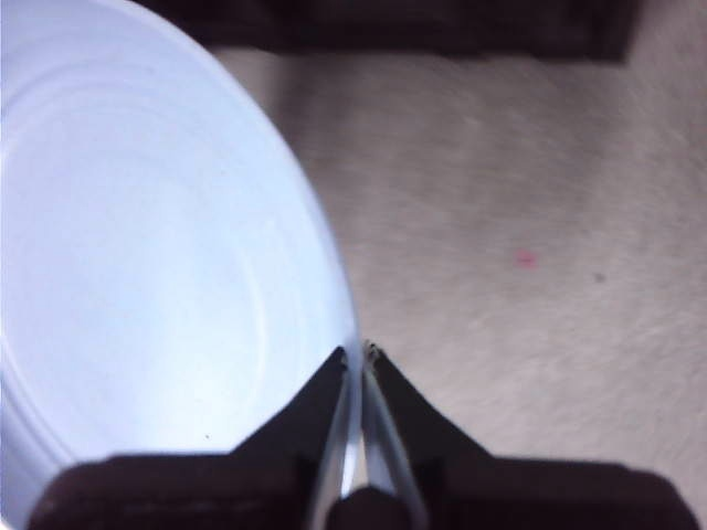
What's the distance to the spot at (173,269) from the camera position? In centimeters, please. Roughly 17.5 centimeters.
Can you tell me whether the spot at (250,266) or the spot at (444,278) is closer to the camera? The spot at (250,266).
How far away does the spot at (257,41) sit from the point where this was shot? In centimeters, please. Roughly 30.4 centimeters.
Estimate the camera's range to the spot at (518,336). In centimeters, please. Roughly 27.5 centimeters.
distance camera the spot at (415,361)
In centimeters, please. Roughly 29.6 centimeters.
